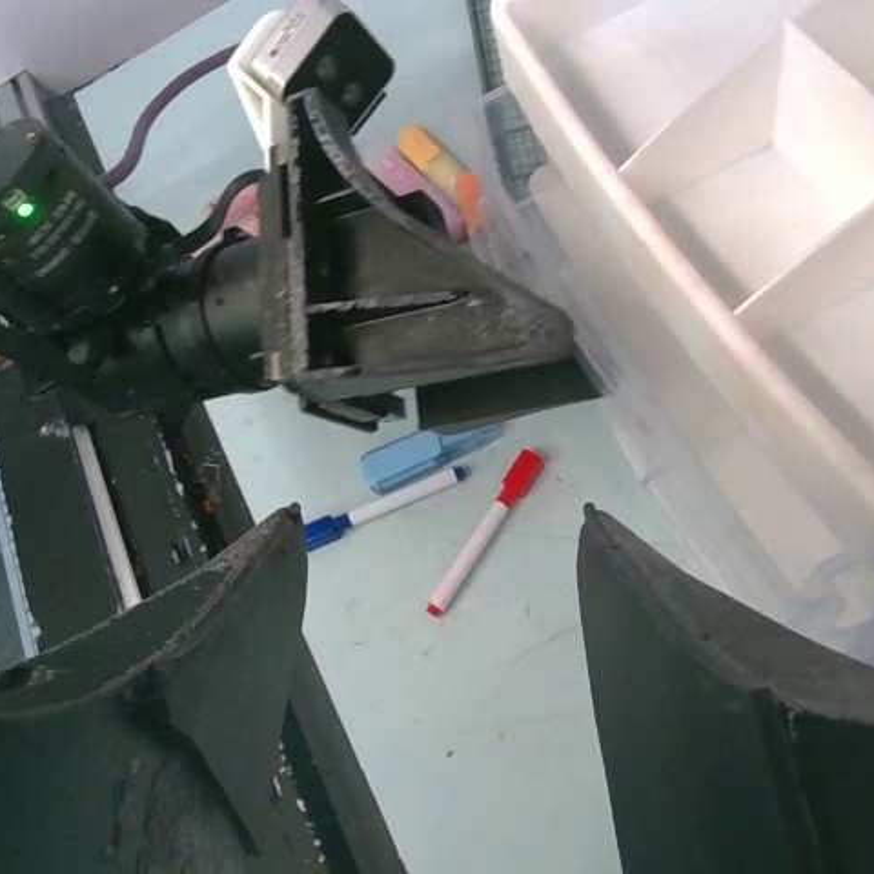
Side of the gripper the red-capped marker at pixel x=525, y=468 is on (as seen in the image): right
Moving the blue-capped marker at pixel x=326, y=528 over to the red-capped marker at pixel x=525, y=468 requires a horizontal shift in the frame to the right.
